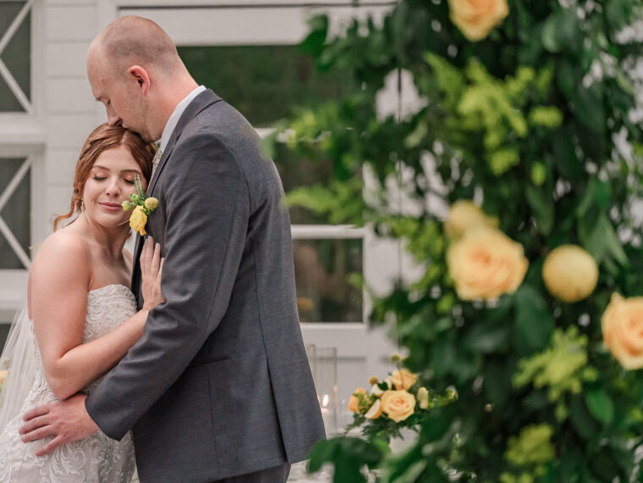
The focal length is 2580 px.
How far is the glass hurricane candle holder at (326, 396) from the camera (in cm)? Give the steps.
Edges: (315, 345), (335, 433)
Real size ≈ 20.9 cm
Apparent size = √((335 − 315)² + (433 − 345)²) = 90 px
Distance = focal length × real size ÷ apparent size = 2580 × 20.9 ÷ 90 = 599.1 cm
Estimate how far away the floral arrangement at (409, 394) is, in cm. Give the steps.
Edges: (346, 430), (458, 393)
Real size ≈ 26.3 cm
Apparent size = √((458 − 346)² + (430 − 393)²) = 118 px
Distance = focal length × real size ÷ apparent size = 2580 × 26.3 ÷ 118 = 575.0 cm
